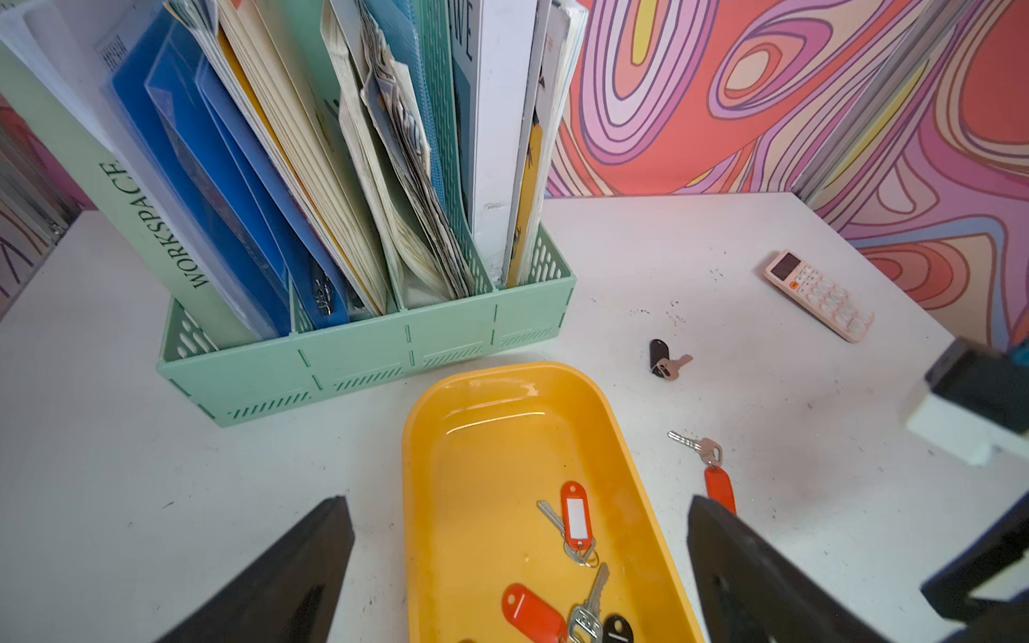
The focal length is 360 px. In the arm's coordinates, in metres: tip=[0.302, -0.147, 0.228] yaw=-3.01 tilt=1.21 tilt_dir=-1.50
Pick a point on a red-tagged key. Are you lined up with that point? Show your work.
Red-tagged key: at (573, 494)
Where the gripper would land, going straight down: (474, 610)
Error right in the picture ≈ 0.079 m
Error up in the picture ≈ 0.074 m
Picture right, in the arm's axes = (cos(yaw), sin(yaw)) = (cos(-3.01), sin(-3.01)) = (-0.991, -0.131)
Picture up, in the arm's axes = (-sin(yaw), cos(yaw)) = (0.131, -0.991)
Move = error right * picture right + error up * picture up = 0.079 * (-0.991, -0.131) + 0.074 * (0.131, -0.991) = (-0.069, -0.084) m
New position = tip + move = (0.302, -0.147) + (-0.069, -0.084) = (0.233, -0.231) m
Length of the move = sqrt((-0.069)^2 + (-0.084)^2) = 0.109 m
Lined up (within 0.02 m)? 0.109 >= 0.02, so no
